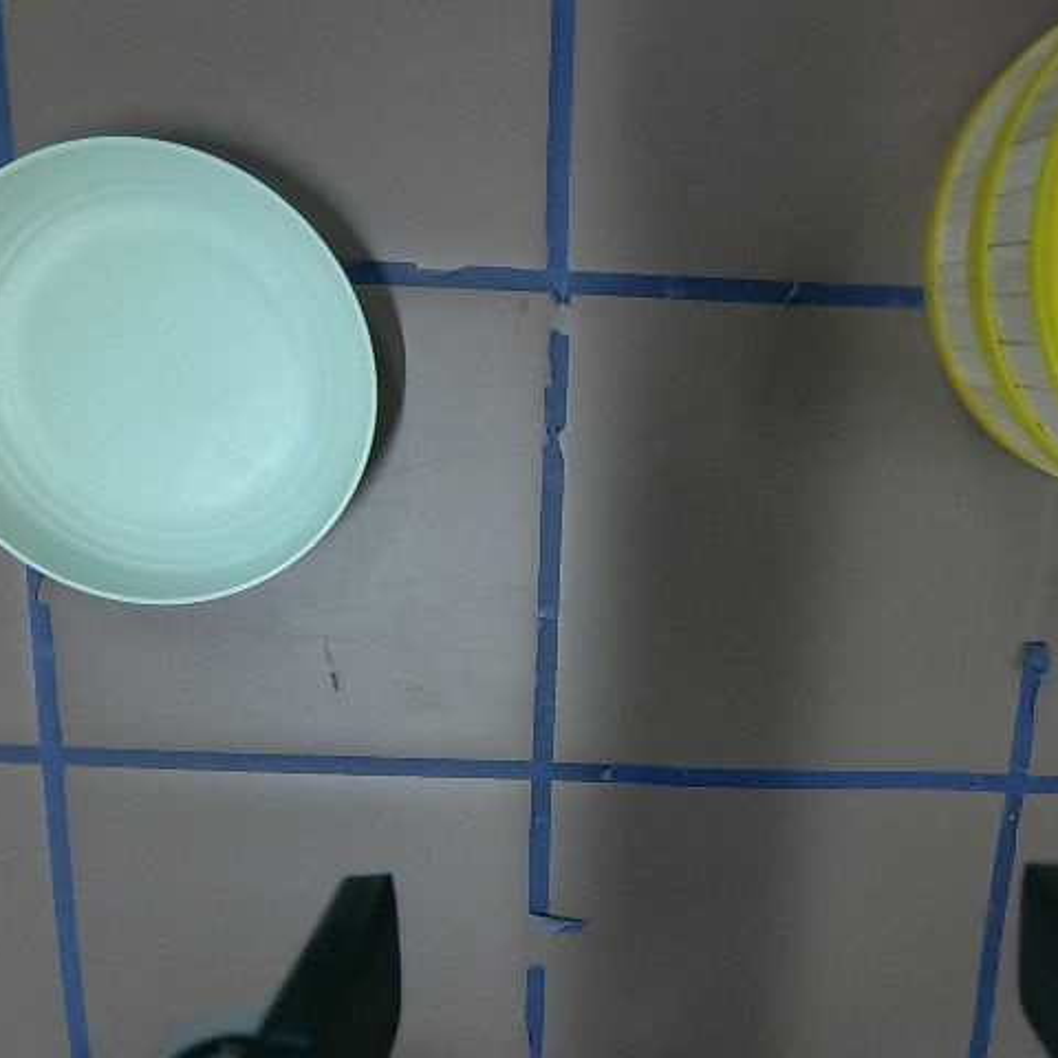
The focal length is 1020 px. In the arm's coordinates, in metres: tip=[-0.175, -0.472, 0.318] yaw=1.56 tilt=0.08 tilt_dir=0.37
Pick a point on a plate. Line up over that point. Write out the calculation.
Plate: pixel (144, 375)
Going straight down, the gripper lands at: (632, 522)
Offset right in the picture ≈ -0.218 m
Offset up in the picture ≈ 0.075 m
Picture right, in the arm's axes = (cos(yaw), sin(yaw)) = (cos(1.56), sin(1.56)) = (0.011, 1.000)
Picture up, in the arm's axes = (-sin(yaw), cos(yaw)) = (-1.000, 0.011)
Move = offset right × picture right + offset up × picture up = -0.218 × (0.011, 1.000) + 0.075 × (-1.000, 0.011) = (-0.077, -0.217) m
Target = tip + move = (-0.175, -0.472) + (-0.077, -0.217) = (-0.252, -0.689) m
Length of the move = √((-0.077)² + (-0.217)²) = 0.230 m
Lined up before moving (within 0.02 m)? 0.230 ≥ 0.02, so no
